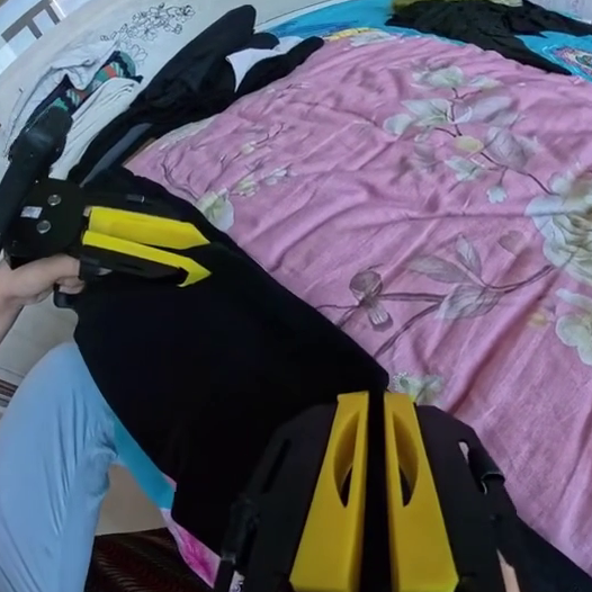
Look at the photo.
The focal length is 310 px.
* **the spot at [232, 161] observed depth:** 40.5 cm
* **the spot at [142, 576] distance from viewpoint:** 29.6 cm
* **range the spot at [142, 576] to the spot at [425, 259]:** 51.4 cm
* **dist the spot at [232, 161] to the spot at [498, 454]:** 42.3 cm
* **the spot at [425, 259] observed depth:** 22.8 cm
* **the spot at [498, 454] distance to camera:** 13.4 cm
* **straight-line distance the spot at [491, 293] to the spot at [553, 543]:** 16.8 cm
